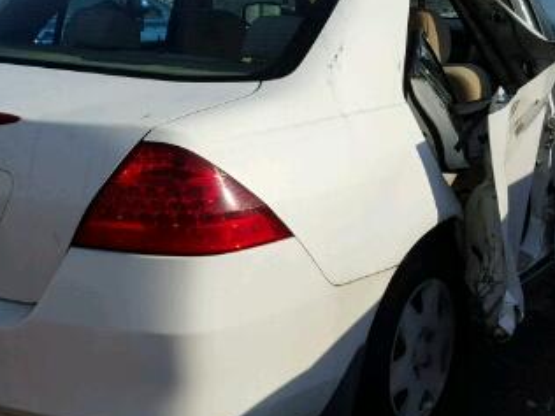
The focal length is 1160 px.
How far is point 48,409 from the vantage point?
2661 mm

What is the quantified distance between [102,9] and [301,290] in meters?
1.36

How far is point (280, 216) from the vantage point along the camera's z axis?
2731mm

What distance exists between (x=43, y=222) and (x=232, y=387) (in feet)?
1.89

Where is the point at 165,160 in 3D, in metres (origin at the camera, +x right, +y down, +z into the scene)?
(-0.25, -0.11, 2.63)

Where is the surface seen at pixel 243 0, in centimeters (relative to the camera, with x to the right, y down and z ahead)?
(-11, -66, 369)

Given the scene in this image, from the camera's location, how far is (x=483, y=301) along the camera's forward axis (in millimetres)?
3633

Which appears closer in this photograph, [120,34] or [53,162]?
[53,162]

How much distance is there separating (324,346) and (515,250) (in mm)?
1186

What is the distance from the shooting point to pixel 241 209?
105 inches

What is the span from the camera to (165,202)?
8.52 feet

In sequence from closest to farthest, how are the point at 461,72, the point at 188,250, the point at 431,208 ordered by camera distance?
the point at 188,250 → the point at 431,208 → the point at 461,72

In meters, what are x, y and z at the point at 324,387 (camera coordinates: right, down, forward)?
(0.12, 0.45, 2.94)

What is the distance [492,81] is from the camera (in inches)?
174

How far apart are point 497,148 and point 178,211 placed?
4.13 feet

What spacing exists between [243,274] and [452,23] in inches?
98.3

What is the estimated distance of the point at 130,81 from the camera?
3.06 meters

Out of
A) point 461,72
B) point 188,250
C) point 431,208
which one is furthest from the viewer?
point 461,72

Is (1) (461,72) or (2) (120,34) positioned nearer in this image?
(2) (120,34)

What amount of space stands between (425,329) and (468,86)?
113cm

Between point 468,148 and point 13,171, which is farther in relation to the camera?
point 468,148

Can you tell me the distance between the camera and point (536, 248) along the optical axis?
4.13 metres

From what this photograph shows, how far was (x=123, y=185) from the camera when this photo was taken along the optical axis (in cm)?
260
